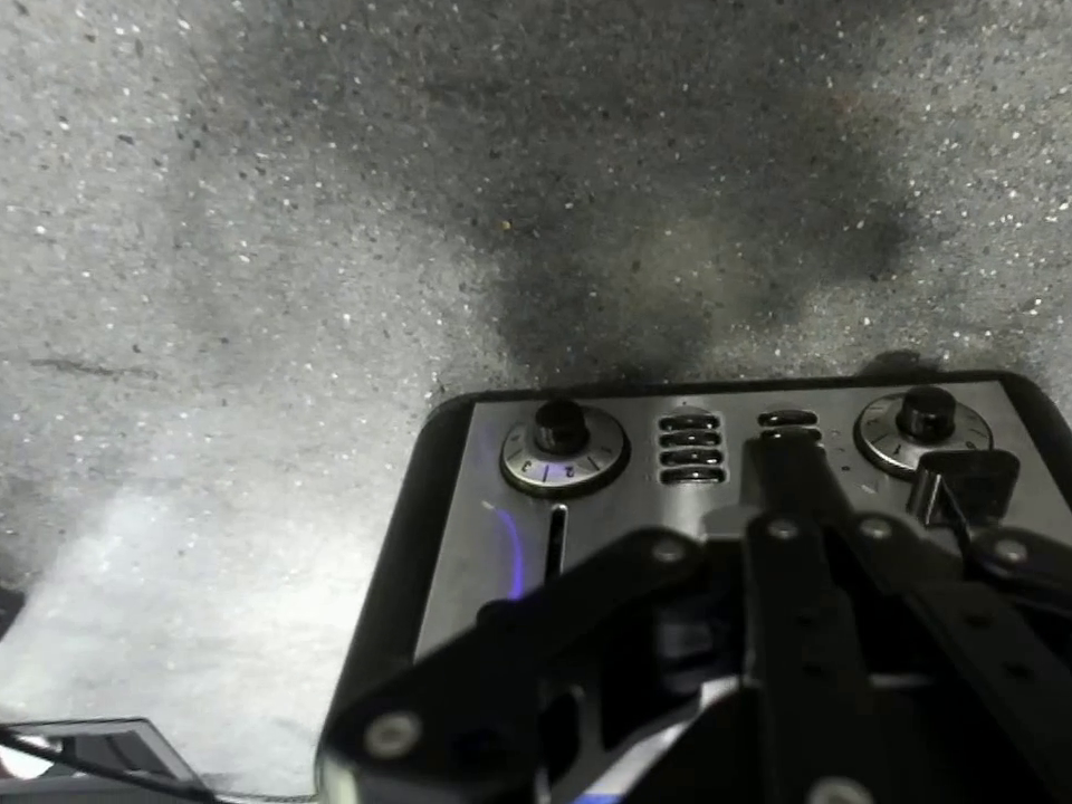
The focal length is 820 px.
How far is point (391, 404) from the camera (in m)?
0.375
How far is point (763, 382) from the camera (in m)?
0.368
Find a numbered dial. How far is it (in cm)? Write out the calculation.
Position in the image: (903, 431)
Endpoints: (860, 448), (973, 409)
Size in pixels = sqrt((973 - 860)**2 + (448 - 409)**2) = 120 px
Real size ~ 5.0 cm
Depth = focal length * real size / size in pixels = 820 * 5.0 / 120 = 34.2 cm
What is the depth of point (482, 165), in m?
0.299
